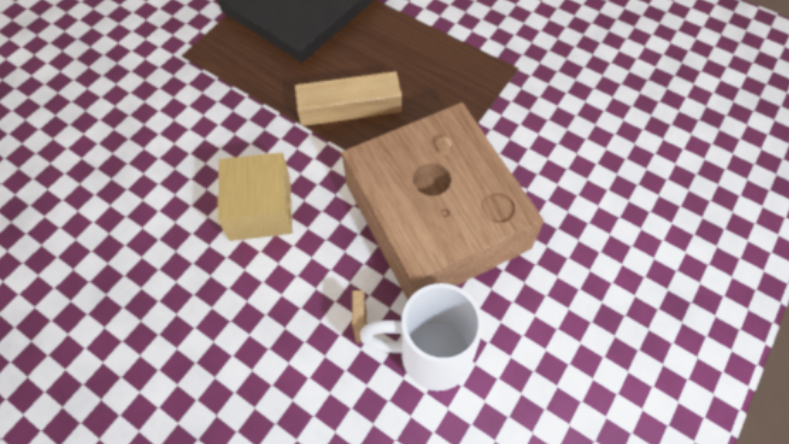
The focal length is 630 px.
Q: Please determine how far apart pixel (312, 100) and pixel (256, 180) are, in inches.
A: 5.0 inches
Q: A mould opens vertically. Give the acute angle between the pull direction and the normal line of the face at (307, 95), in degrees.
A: 0 deg
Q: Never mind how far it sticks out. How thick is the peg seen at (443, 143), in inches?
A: 0.6 inches
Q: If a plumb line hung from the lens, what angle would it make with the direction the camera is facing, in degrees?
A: 27 deg
